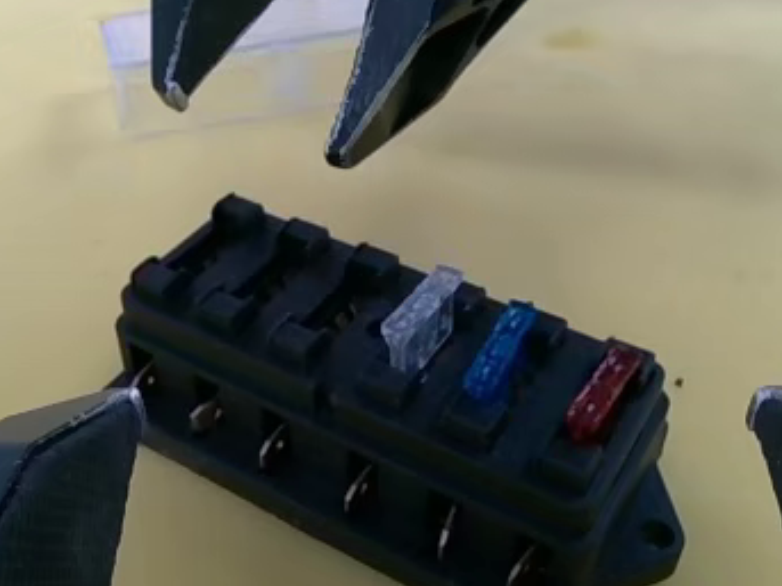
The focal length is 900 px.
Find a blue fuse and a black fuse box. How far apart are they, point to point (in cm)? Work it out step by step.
Blue fuse: pixel (486, 381), depth ≈ 13.6 cm
Black fuse box: pixel (523, 525), depth ≈ 13.0 cm
Gap in the image plane ≈ 2.1 cm
Depth gap = 13.6 - 13.0 = 0.6 cm
Straight-line distance = sqrt(gap in the image plane^2 + depth gap^2) = sqrt(2.1^2 + 0.6^2) = 2.2 cm
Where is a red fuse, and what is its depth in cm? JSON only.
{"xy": [593, 407], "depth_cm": 13.2}
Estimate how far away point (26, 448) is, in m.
0.076
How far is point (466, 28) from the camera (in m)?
0.136
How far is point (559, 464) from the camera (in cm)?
12.7
